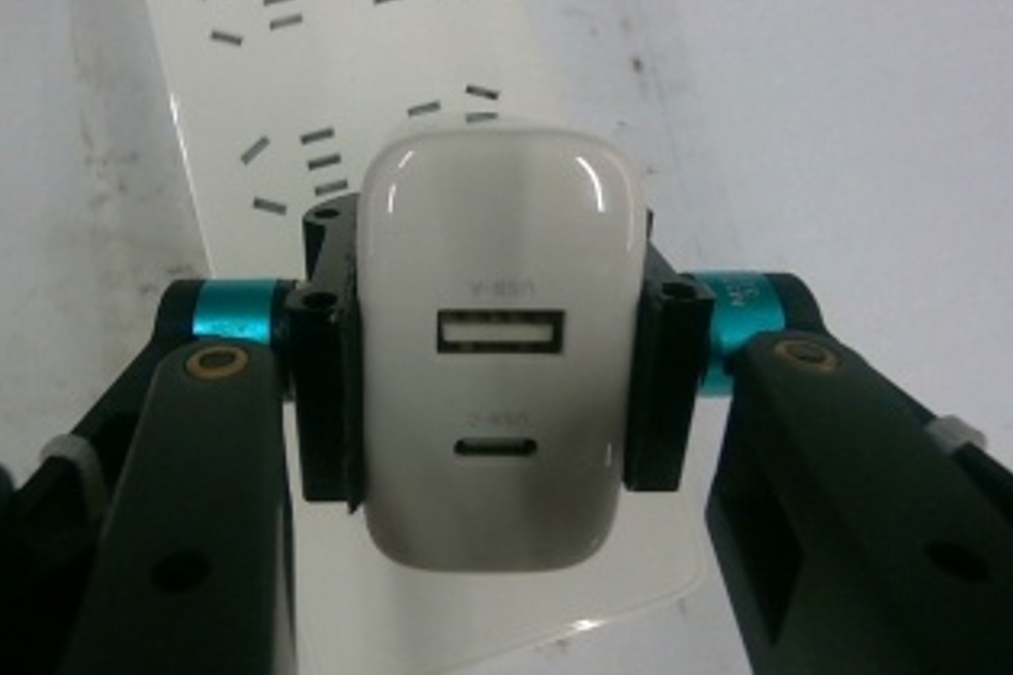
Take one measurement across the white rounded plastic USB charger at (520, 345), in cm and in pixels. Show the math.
Real span ≈ 3.4 cm
Edge pixels: (365, 345), (631, 345)
Span in pixels = 631 - 365 = 266 px
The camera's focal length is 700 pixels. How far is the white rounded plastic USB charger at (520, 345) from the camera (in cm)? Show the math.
Depth = focal length × real span / span in pixels = 700 × 3.4 / 266 = 8.9 cm
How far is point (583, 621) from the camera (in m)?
0.143
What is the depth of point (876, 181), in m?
0.195
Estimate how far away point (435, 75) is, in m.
0.163
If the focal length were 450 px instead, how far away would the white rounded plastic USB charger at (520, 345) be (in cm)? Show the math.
Depth = focal length × real span / span in pixels = 450 × 3.4 / 266 = 5.8 cm
